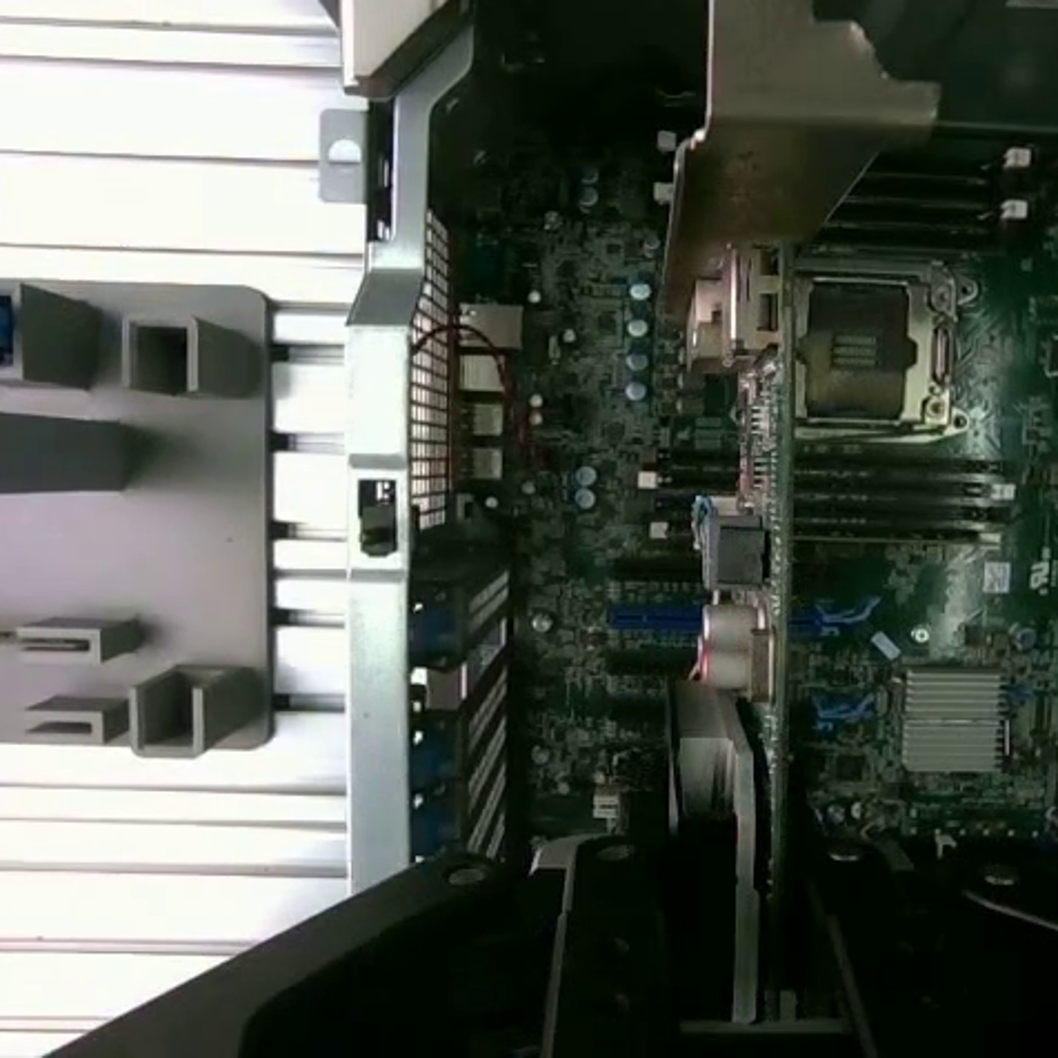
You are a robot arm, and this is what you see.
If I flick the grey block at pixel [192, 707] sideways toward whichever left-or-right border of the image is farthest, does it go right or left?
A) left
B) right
B)
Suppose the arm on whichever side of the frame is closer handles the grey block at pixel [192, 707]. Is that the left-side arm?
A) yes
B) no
A)
